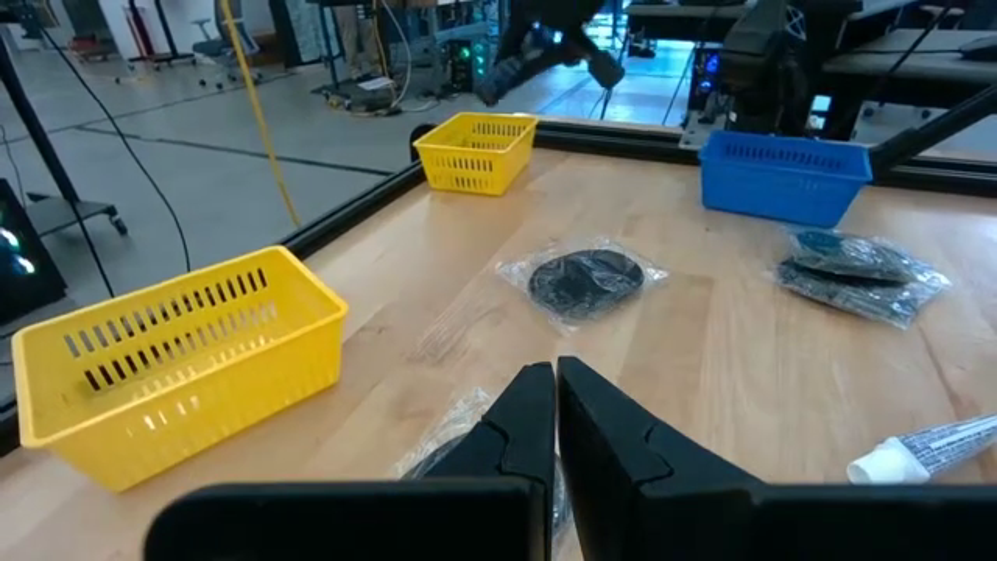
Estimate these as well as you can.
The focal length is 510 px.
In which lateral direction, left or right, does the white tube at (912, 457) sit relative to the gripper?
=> The answer is right.
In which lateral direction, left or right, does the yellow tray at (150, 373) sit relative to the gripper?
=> The answer is left.
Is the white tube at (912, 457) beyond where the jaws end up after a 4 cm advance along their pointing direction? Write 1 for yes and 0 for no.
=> 1
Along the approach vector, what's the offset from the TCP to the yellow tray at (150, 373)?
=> That'd be 0.184 m.
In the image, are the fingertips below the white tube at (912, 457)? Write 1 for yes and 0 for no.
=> 0.
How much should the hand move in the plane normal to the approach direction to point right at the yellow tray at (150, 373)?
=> The gripper should go 0.236 m left and 0.106 m down.
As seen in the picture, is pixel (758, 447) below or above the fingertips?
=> Pixel (758, 447) appears below the fingertips in the picture.
